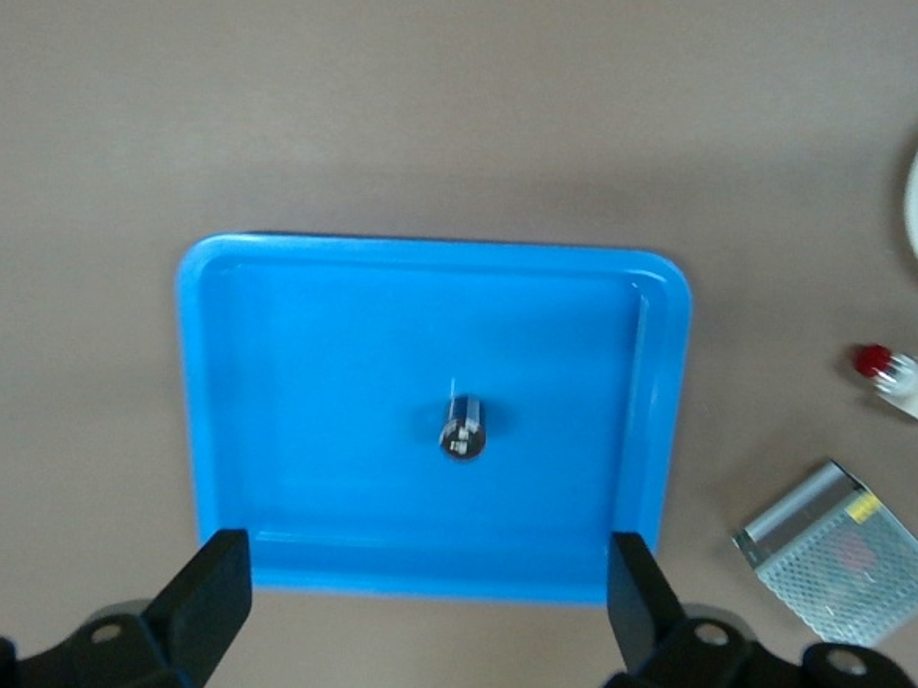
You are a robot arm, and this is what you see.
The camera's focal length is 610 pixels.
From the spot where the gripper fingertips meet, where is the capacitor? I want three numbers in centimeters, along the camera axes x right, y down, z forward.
0.8, -0.2, 23.1
